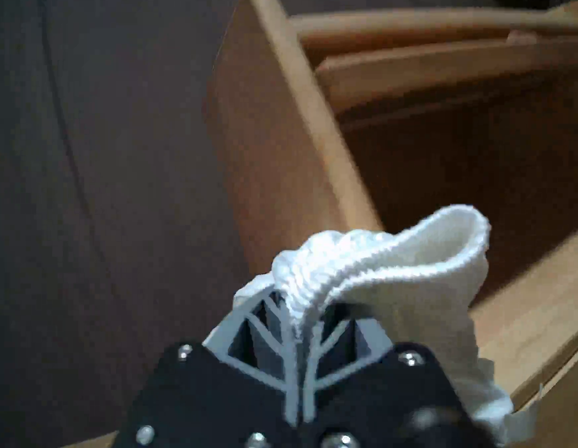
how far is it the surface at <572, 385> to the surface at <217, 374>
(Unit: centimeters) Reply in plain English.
The actual distance between the surface at <572, 385> and the surface at <217, 374> is close to 20.5 cm.
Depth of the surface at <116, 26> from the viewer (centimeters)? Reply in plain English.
The depth of the surface at <116, 26> is 83.4 cm.
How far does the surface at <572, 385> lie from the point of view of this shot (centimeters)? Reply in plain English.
In this image, the depth of the surface at <572, 385> is roughly 15.4 cm.
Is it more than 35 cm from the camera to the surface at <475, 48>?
No
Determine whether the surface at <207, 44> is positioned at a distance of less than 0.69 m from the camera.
No
